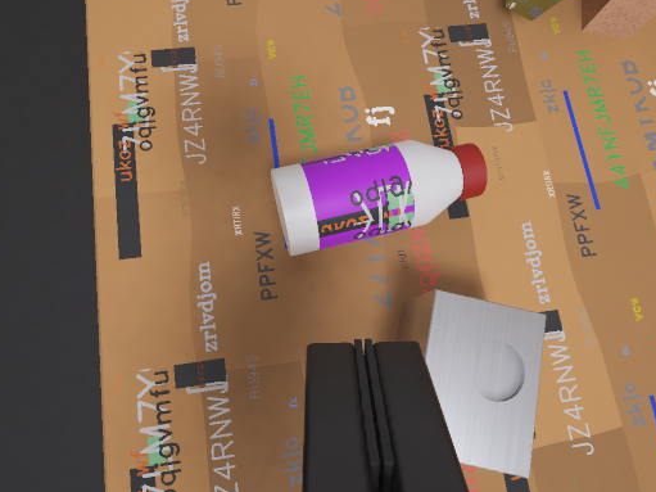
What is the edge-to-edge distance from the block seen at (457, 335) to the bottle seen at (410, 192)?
0.037 m
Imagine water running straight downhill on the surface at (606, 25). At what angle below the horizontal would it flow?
90°
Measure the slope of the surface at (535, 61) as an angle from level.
0°
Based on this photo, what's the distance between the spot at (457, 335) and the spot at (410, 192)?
0.073 m
